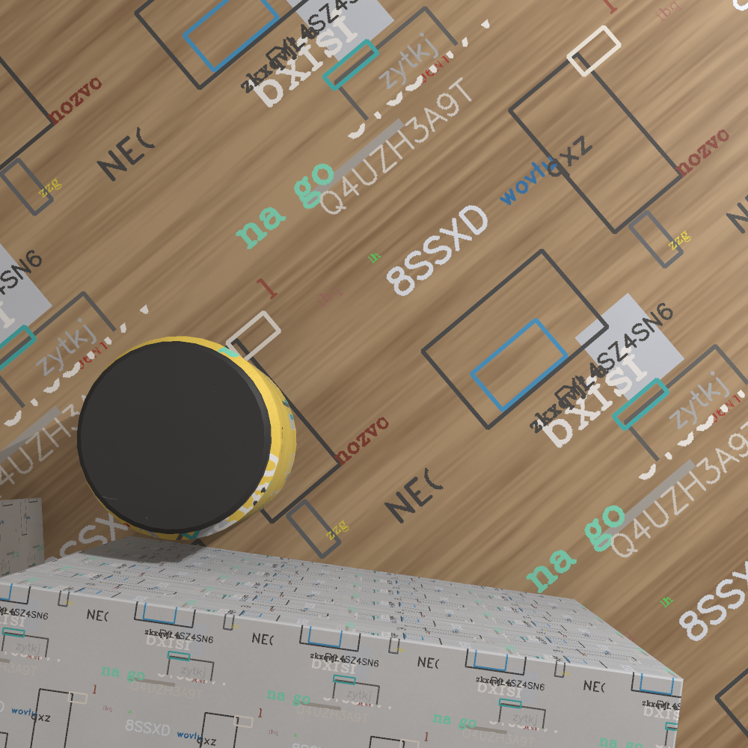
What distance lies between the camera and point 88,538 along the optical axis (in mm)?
770

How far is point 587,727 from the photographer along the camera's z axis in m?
0.491

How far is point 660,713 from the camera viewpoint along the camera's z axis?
492 mm

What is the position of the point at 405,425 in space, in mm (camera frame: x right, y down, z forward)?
(16, 26, 773)

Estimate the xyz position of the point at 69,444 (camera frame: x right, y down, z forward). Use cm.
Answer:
(-15.4, 3.6, 77.3)

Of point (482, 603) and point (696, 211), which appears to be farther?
point (696, 211)

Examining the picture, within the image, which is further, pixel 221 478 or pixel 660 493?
pixel 660 493

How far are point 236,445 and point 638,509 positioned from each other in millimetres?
243

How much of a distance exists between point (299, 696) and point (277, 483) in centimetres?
22.0

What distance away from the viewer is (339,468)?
0.772 m

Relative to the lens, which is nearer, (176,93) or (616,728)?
(616,728)

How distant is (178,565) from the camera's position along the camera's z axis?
2.105 ft

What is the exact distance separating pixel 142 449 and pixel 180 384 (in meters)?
0.031

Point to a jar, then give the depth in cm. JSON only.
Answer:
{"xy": [184, 438], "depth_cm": 62.3}

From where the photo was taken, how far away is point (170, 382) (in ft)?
2.048

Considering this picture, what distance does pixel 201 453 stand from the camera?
0.623m

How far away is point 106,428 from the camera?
2.045 ft

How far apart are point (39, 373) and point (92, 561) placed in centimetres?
19.2
